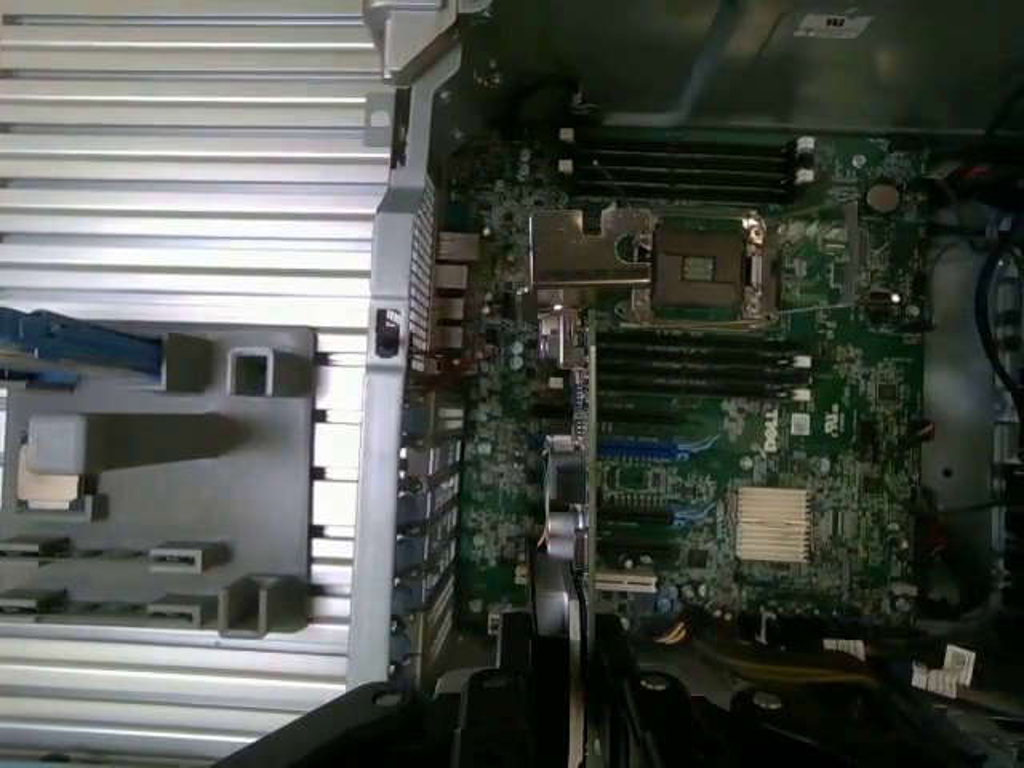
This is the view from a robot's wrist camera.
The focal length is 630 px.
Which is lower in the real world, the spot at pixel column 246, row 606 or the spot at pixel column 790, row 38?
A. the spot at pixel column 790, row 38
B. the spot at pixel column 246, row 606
B
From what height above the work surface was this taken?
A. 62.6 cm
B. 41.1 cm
B
